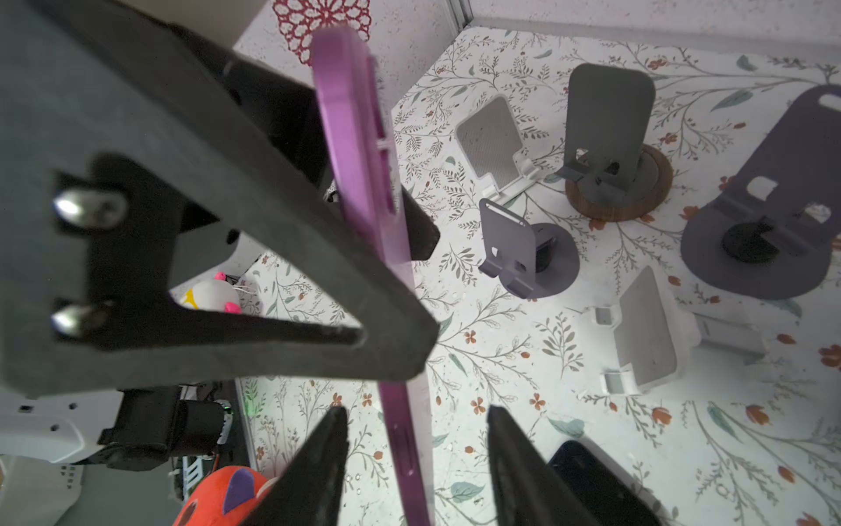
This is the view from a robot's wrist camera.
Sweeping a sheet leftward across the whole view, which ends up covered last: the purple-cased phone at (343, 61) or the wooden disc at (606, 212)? the purple-cased phone
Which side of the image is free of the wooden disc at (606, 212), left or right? left
